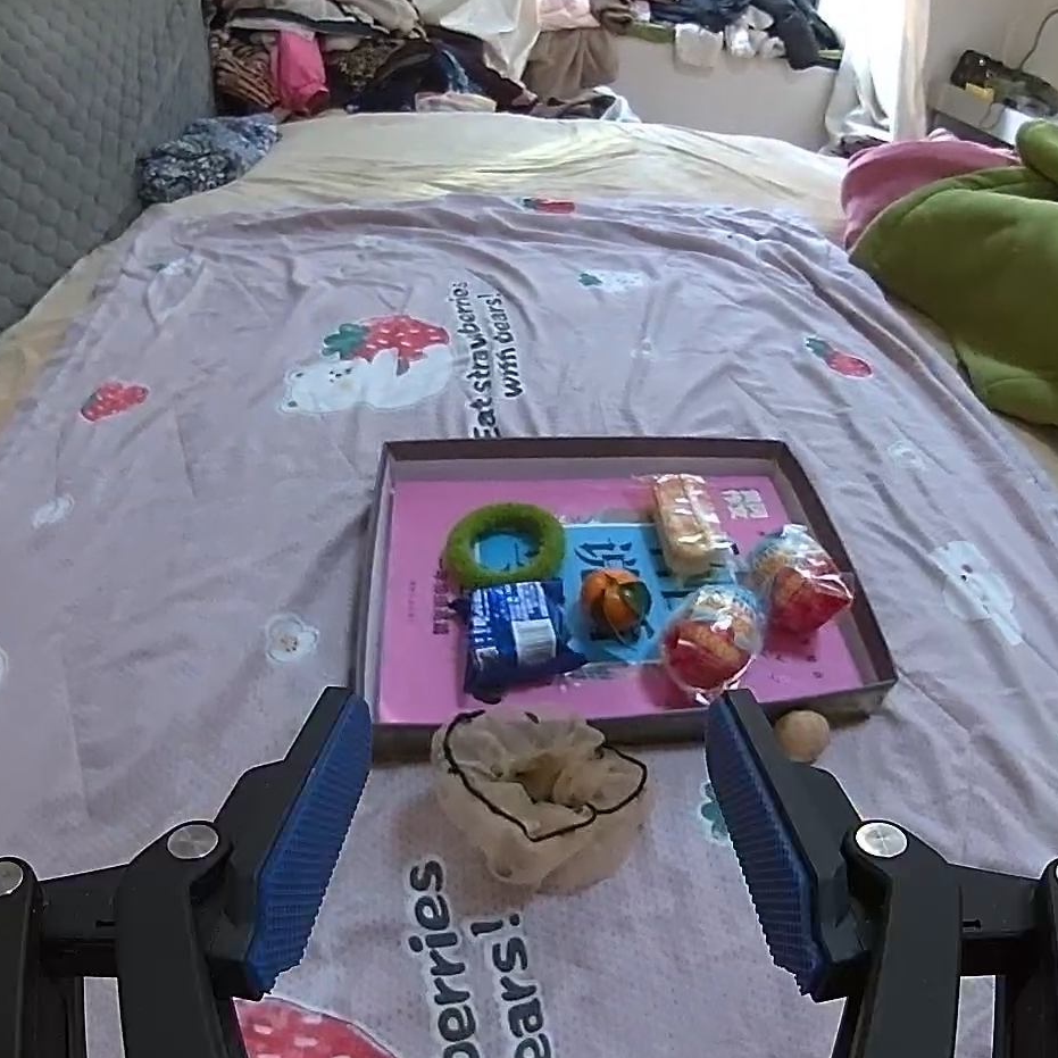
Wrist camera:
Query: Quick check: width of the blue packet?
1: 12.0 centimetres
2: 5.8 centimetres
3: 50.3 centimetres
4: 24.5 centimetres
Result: 2: 5.8 centimetres
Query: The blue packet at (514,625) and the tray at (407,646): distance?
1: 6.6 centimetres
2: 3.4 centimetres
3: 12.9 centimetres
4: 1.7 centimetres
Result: 1: 6.6 centimetres
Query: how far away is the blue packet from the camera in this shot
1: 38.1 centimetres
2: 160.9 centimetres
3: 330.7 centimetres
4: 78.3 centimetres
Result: 1: 38.1 centimetres
